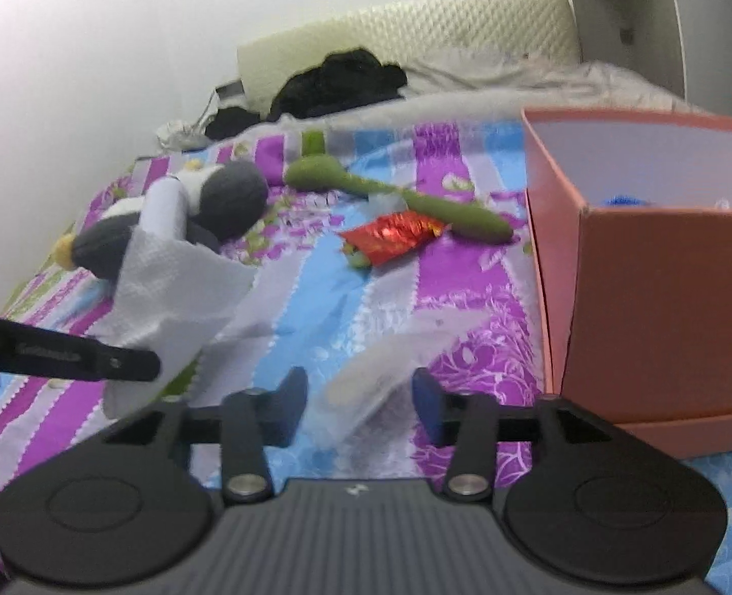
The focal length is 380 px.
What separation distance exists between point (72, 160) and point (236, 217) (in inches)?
52.81

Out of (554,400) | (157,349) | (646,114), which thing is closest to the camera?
(554,400)

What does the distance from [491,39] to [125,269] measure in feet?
6.514

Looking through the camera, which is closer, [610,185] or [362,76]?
[610,185]

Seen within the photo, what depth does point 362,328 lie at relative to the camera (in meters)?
0.270

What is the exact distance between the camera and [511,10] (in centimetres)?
140.0

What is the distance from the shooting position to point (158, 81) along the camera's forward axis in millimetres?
1664

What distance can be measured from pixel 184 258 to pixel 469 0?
200.2 cm

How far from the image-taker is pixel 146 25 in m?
1.470

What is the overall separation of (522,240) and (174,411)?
0.341 m

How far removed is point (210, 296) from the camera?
247 mm

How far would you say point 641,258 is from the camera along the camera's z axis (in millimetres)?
90

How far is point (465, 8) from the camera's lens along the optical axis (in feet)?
4.753

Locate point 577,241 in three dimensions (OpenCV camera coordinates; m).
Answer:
(0.063, -0.016, 0.099)

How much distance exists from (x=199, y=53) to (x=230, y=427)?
2.449 m

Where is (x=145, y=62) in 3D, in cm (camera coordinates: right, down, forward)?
(-122.3, -129.9, 153.0)

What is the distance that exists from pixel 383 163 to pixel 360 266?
1.061ft

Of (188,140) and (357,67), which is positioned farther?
(188,140)

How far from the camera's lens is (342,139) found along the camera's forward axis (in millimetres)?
671

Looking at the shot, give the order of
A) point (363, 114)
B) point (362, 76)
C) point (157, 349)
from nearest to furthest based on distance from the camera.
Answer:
1. point (157, 349)
2. point (363, 114)
3. point (362, 76)

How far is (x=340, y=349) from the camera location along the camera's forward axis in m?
0.259

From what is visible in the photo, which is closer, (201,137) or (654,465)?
(654,465)

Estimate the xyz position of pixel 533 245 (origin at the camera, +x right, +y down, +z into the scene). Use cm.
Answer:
(14.3, -4.3, 29.9)
